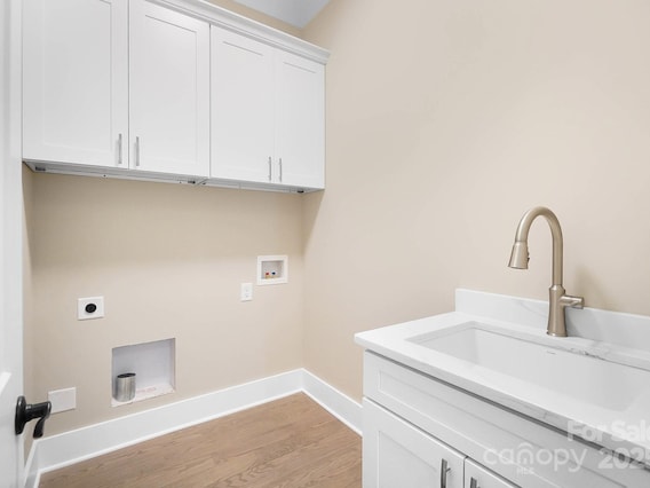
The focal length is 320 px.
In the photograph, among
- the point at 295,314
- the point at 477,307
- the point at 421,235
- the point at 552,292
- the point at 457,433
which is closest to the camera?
the point at 457,433

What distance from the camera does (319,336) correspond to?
7.58 feet

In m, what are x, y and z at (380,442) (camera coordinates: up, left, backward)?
(-0.61, -0.17, -0.98)

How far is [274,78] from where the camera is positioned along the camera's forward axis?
2.02 meters

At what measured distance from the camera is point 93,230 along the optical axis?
1.71m

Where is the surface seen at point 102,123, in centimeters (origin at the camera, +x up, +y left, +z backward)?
(56, 104, -149)

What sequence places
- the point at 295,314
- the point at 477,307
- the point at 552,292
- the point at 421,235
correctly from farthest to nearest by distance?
the point at 295,314
the point at 421,235
the point at 477,307
the point at 552,292

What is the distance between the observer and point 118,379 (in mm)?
1846

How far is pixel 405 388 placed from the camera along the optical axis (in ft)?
2.99

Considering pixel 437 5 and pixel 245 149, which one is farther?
pixel 245 149

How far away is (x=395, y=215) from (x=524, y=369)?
0.91 metres

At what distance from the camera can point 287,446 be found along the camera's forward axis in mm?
1805

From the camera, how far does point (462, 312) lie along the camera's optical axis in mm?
1382

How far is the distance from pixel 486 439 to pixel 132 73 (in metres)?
2.01

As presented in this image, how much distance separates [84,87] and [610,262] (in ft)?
7.11

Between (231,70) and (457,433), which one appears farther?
(231,70)

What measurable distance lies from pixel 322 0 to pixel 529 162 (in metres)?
1.86

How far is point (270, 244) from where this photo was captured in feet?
7.66

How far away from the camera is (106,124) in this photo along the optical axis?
1.50 m

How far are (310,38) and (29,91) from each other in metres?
1.78

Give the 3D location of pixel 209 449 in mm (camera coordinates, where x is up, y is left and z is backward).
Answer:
(-1134, 636, -1766)

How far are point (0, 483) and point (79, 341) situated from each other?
143cm

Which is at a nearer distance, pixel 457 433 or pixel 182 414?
pixel 457 433
